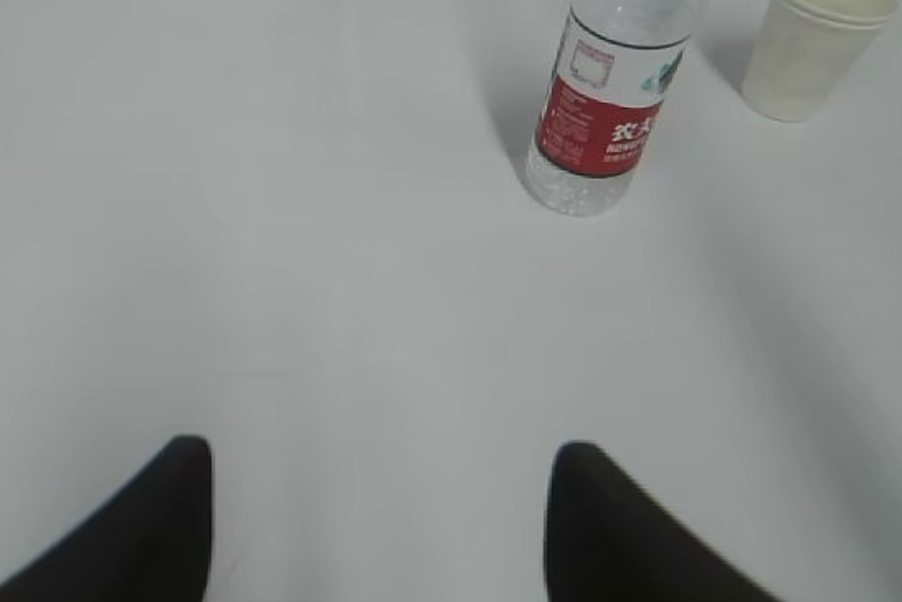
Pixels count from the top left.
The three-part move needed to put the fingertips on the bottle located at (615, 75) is 12.2 centimeters right, 1.1 centimeters up and 33.5 centimeters forward.
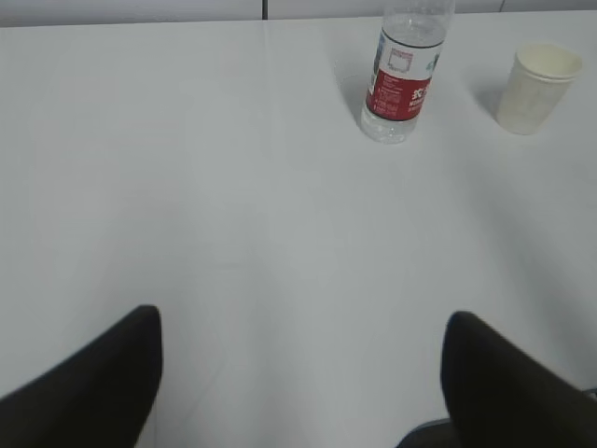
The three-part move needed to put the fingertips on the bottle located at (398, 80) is 9.2 centimeters right, 2.9 centimeters up and 35.7 centimeters forward.
